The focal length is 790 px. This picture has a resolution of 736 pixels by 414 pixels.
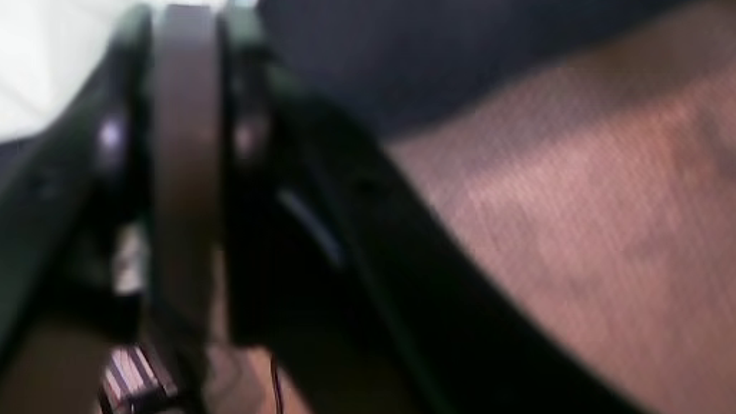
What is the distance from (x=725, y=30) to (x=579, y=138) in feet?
0.617

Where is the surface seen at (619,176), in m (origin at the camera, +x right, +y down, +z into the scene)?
(0.275, -0.038, 0.973)

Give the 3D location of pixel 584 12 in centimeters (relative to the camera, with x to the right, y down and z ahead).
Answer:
(4.2, -3.9, 16.5)

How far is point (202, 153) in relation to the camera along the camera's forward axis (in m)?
0.091

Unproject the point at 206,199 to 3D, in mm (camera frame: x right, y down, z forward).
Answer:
(-19, -1, 92)

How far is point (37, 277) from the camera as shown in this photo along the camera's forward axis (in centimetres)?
6.7

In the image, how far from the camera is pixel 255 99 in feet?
0.309

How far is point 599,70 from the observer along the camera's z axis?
0.935 meters

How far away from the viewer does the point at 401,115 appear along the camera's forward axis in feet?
0.553

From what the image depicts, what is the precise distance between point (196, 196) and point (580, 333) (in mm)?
978

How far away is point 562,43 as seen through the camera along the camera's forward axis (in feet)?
0.543

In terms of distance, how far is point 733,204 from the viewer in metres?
0.995

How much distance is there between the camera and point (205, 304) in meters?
0.097

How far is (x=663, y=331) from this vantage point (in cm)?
103.2
